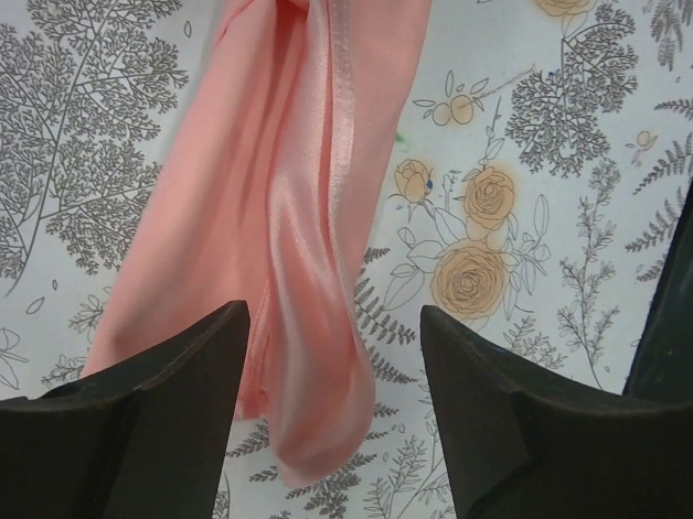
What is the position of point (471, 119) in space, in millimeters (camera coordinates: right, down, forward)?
(57, -63, 197)

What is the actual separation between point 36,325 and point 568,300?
0.247 metres

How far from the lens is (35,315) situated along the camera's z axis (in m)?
0.167

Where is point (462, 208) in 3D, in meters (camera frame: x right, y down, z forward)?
(0.054, -0.024, 0.203)

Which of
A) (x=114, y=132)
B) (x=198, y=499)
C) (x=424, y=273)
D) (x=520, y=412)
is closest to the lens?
(x=520, y=412)

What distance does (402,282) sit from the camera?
20.2cm

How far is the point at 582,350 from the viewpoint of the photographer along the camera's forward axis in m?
0.235

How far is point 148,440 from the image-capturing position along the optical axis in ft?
0.238

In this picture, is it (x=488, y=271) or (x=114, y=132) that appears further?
(x=488, y=271)

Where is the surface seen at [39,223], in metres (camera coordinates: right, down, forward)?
(-0.118, -0.014, 0.162)

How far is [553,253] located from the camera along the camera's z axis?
0.220 m

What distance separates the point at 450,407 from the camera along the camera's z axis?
11.2 cm

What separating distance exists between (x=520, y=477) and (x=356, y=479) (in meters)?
0.164

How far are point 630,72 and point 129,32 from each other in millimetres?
226

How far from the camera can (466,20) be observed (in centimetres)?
18.9

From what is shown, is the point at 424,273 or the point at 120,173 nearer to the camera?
the point at 120,173

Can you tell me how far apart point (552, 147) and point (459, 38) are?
0.068 metres

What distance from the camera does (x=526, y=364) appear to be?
0.092 metres

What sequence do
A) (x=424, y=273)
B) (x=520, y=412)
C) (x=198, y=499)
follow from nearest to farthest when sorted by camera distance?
(x=520, y=412) < (x=198, y=499) < (x=424, y=273)

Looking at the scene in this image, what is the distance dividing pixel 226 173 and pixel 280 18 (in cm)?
6.2

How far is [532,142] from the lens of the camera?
206 millimetres

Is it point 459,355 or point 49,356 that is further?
point 49,356

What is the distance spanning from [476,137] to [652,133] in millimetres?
100
